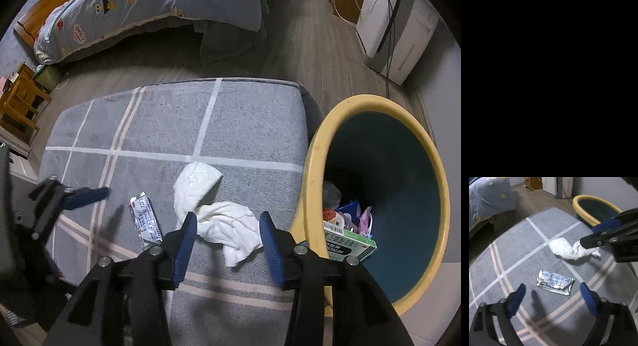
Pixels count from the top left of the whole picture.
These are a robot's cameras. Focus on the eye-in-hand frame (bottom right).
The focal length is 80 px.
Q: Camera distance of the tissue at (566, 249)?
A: ~13.7 centimetres.
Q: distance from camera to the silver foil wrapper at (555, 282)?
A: ~12.5 centimetres.
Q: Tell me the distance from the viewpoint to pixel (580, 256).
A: ~13.8 centimetres.
